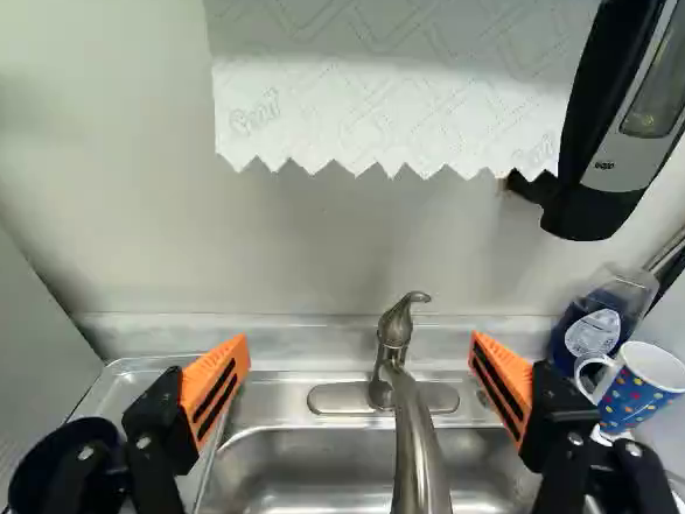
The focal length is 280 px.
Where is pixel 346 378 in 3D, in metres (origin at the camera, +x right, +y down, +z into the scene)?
(0.006, 0.224, 0.499)

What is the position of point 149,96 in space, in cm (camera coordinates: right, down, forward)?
(-21.3, -17.8, 32.9)

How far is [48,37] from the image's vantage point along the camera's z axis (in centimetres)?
29.9

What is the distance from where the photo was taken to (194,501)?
0.34 metres

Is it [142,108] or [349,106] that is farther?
[142,108]

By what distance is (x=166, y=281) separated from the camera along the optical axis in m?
0.47

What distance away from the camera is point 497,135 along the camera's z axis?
0.16m

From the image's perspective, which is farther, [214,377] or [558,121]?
[558,121]

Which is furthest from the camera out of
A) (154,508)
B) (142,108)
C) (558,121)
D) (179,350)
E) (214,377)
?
(179,350)

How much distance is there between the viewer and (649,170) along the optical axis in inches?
10.62

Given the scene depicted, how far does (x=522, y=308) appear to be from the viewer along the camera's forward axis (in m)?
0.50

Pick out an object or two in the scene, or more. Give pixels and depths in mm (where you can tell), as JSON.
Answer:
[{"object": "blue polka-dotted mug", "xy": [634, 400], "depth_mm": 356}, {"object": "curved silvery metal faucet", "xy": [419, 463], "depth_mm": 214}, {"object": "dark round cup", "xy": [33, 472]}]

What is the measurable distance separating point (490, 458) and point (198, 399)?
54.4 cm

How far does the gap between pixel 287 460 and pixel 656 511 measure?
0.52 meters

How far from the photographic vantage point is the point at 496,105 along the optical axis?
15.9cm

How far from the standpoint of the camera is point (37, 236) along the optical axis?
42.7cm

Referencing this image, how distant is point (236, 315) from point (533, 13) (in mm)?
516

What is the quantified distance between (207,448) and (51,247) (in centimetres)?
38.3
